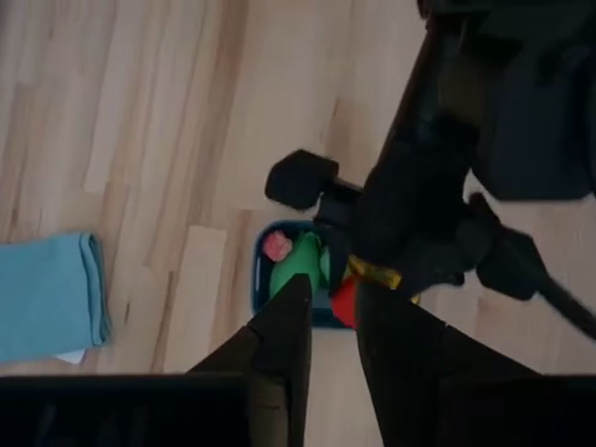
- the point at (121, 142) observed depth: 43.3 cm
- the point at (73, 282) observed depth: 40.3 cm
- the point at (504, 80) observed depth: 15.1 cm
- the point at (282, 143) observed depth: 43.8 cm
- the point at (209, 102) observed depth: 43.9 cm
